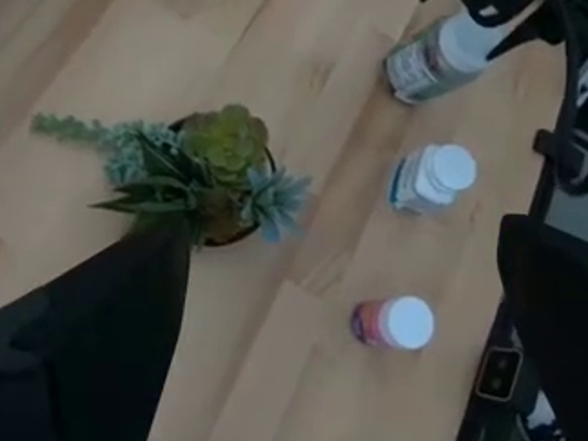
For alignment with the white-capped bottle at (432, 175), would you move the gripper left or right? right
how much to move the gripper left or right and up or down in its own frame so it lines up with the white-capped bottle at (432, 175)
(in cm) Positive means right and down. [10.0, 13.6]
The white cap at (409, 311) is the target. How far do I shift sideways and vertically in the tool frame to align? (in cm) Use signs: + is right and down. [7.3, 21.6]
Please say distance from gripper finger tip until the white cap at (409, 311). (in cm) 35.9
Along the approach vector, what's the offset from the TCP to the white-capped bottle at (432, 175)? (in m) 0.350
